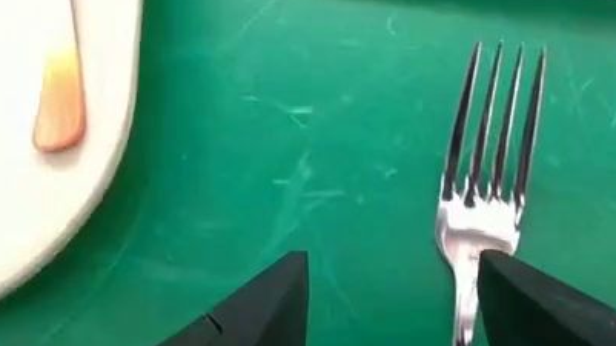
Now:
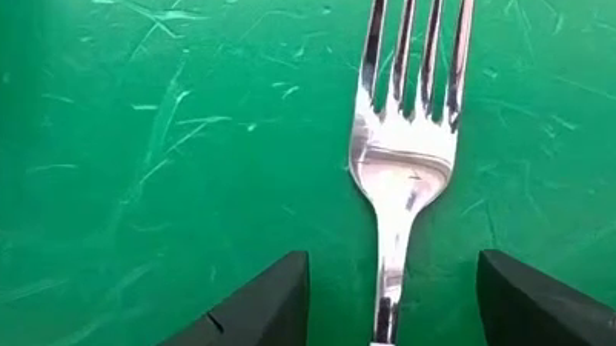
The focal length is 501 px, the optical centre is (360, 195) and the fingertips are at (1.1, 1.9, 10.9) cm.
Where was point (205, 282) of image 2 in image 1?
[323, 317]
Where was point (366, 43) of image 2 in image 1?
[450, 142]
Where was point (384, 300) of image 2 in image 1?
[459, 342]
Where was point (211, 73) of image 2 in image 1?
[330, 156]
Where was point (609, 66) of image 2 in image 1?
out of view
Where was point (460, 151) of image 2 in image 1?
[525, 226]
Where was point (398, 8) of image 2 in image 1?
[478, 114]
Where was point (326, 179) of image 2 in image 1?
[416, 242]
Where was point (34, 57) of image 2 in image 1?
[203, 141]
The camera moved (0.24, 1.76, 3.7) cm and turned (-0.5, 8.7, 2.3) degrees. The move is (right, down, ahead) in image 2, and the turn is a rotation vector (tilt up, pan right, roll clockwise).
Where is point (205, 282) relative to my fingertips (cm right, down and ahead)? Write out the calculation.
In image 1: (323, 317)
Lens distortion: small
Without the rotation = (323, 317) rotated by (0.5, -8.7, -2.3) degrees = (250, 318)
Shift in x = 250 − 205 = 45 px
Pixels from centre = 250 − 360 = -110 px
Depth = (focal length × move right − pixels from centre × move ahead) / shift = (501 × 0.24 − (-110) × 3.7) / 45 = (120.24 − (-407)) / 45 = 527.24 / 45 = 11.7 cm
Right of the camera = (x − centre x) × depth / focal length = (205 − 360) × 11.7 / 501 = -3.6 cm
Down from the camera = (y − centre y) × depth / focal length = (282 − 195) × 11.7 / 501 = 2.0 cm
Offset = (right, down, depth) − fingertips = (-3.6, 2.0, 11.7) − (1.1, 1.9, 10.9) = (-4.7, 0.1, 0.8) cm
Would the fingertips close on that exact spot? maybe
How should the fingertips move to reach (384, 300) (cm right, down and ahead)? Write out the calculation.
In image 1: (459, 342)
Lens distortion: small
Without the rotation = (459, 342) rotated by (0.5, -8.7, -2.3) degrees = (387, 332)
Shift in y = 332 − 300 = 32 px
Pixels from centre = 332 − 195 = 137 px
Depth = (focal length × move down − pixels from centre × move ahead) / shift = (501 × 1.76 − 137 × 3.7) / 32 = (881.76 − 506.9) / 32 = 374.86 / 32 = 11.7 cm
Right of the camera = (x − centre x) × depth / focal length = (384 − 360) × 11.7 / 501 = 0.6 cm
Down from the camera = (y − centre y) × depth / focal length = (300 − 195) × 11.7 / 501 = 2.5 cm
Offset = (right, down, depth) − fingertips = (0.6, 2.5, 11.7) − (1.1, 1.9, 10.9) = (-0.5, 0.6, 0.8) cm
Would the fingertips close on that exact spot? maybe
